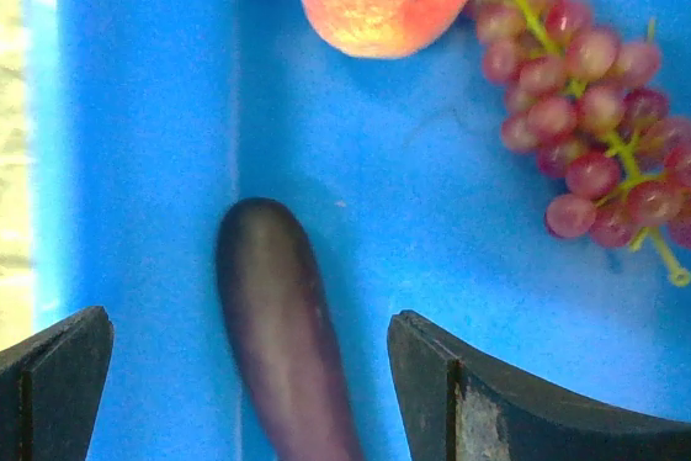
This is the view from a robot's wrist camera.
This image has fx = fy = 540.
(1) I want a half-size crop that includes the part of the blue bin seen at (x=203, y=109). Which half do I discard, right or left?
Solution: right
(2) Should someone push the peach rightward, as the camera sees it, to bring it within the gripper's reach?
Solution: no
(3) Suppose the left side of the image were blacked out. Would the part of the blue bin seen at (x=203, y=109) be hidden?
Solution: yes
